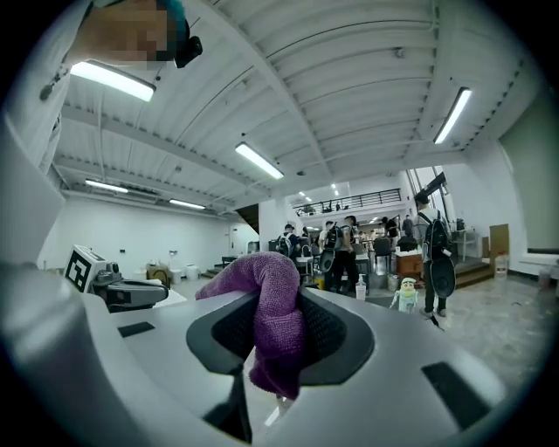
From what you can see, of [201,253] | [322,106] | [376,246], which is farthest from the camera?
[201,253]

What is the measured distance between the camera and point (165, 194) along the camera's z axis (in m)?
3.312

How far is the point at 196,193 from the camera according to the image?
142.52 inches

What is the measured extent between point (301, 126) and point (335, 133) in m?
0.708

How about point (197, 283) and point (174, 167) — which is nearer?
point (174, 167)

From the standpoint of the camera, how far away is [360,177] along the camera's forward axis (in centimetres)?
286.2

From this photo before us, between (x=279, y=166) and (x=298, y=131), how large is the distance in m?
1.050

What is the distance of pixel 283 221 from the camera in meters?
3.827

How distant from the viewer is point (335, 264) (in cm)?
228.1

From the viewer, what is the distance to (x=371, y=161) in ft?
8.390

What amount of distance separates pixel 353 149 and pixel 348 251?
198.4cm

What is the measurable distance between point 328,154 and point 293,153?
71.9 cm

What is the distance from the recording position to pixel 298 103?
4.379 feet

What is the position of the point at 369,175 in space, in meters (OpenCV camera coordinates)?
(2.159, -1.178, 2.742)

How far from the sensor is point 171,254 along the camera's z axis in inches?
153.53

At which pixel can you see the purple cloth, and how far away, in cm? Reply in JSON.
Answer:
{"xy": [276, 336], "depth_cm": 7.2}

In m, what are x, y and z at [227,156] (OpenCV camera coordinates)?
(-1.023, -1.303, 2.315)

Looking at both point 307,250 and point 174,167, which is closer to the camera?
point 174,167
